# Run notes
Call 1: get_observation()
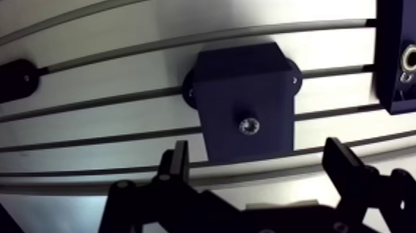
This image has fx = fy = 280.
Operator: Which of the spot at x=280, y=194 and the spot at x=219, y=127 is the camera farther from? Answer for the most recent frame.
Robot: spot at x=280, y=194
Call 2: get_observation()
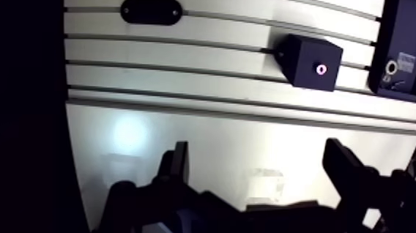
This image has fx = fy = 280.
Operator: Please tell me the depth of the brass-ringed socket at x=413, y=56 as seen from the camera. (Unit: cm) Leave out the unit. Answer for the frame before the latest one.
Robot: 23.7
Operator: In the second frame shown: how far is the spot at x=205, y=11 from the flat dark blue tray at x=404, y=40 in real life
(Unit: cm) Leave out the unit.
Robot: 39.8
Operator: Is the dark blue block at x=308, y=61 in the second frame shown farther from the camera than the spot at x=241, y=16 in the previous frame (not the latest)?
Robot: Yes.
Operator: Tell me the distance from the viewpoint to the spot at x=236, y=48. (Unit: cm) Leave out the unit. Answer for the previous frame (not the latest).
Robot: 25.2
